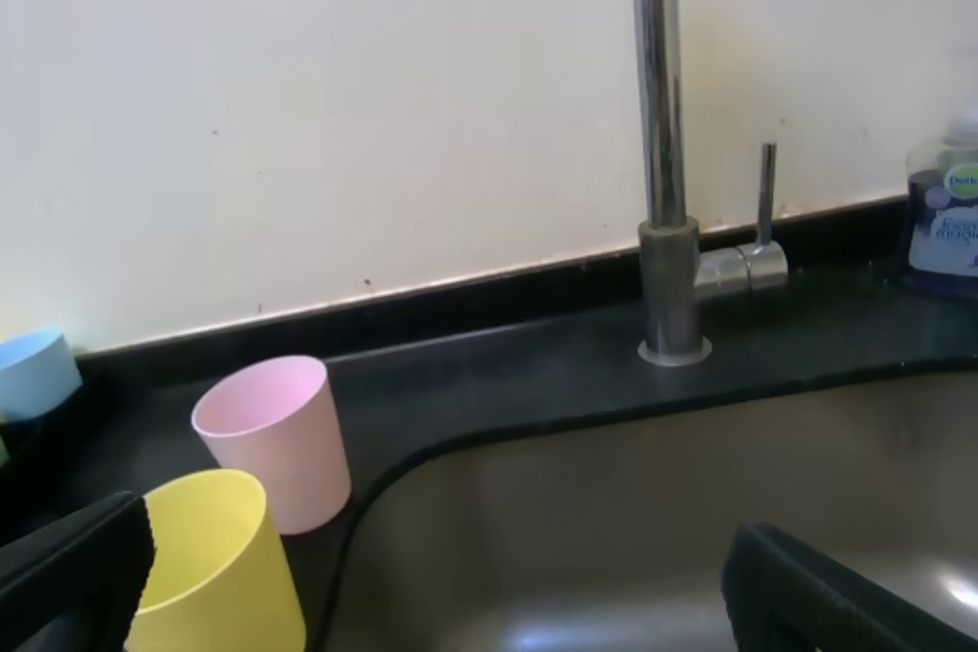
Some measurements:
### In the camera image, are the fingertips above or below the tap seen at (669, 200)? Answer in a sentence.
In the camera image, the fingertips are below the tap seen at (669, 200).

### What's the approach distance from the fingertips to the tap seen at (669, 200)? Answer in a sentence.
The approach-axis offset between the TCP and the tap seen at (669, 200) is 28.9 cm.

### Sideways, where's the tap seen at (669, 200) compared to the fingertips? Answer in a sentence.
With respect to the gripper tips, the lateral displacement of the tap seen at (669, 200) is 13.5 cm to the right.

